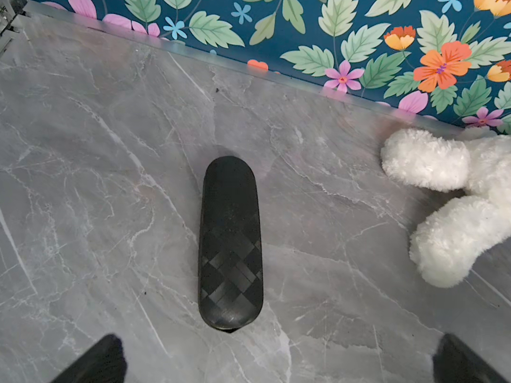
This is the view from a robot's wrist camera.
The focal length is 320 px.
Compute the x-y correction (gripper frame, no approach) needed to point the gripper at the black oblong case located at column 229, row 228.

Left by 0.055 metres / down by 0.101 metres

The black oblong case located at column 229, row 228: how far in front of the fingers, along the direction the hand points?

~0.192 metres

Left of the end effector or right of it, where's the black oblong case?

Left

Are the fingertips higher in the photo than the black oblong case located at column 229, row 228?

No

